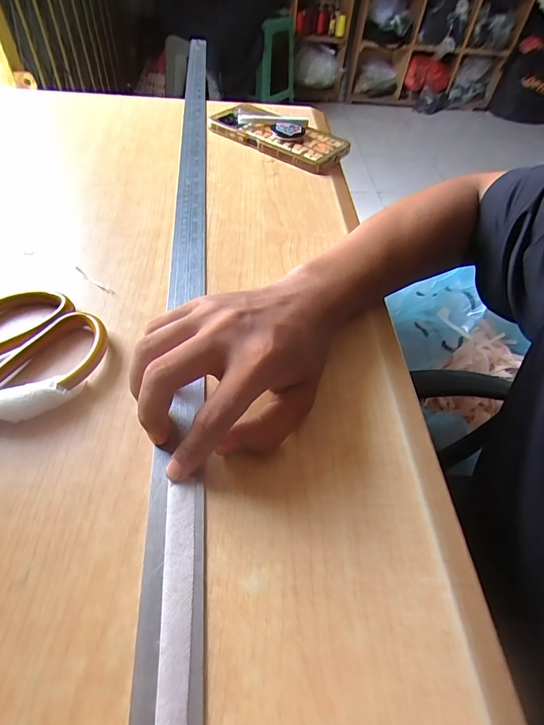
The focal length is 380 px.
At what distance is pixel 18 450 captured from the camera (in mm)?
219

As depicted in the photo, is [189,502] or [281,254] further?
[281,254]

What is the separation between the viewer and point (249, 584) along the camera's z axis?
18.8cm

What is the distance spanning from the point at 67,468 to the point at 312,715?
0.168m

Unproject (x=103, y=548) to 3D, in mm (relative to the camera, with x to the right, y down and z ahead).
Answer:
(-85, 94, 193)

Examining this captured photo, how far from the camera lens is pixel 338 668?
171 millimetres

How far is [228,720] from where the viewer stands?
0.517ft

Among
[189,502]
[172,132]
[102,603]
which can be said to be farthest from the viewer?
[172,132]

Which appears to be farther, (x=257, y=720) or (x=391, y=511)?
(x=391, y=511)

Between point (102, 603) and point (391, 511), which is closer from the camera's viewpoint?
point (102, 603)

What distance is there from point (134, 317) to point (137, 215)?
0.137m

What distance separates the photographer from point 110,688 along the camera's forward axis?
0.161 meters

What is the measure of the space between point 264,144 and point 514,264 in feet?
1.037

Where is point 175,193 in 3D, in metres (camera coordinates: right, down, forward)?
(-0.100, -0.174, 0.394)

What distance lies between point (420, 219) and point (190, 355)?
228 millimetres

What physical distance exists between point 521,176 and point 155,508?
36.4 cm

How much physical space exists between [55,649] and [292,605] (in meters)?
0.106

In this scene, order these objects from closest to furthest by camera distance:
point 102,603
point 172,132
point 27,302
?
point 102,603 < point 27,302 < point 172,132

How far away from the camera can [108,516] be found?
0.203 m

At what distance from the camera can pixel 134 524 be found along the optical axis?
20.1 centimetres

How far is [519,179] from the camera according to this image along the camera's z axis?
0.309 m

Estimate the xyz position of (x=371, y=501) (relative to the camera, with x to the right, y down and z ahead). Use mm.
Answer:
(57, 79, 218)

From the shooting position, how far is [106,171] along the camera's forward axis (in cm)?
43.5
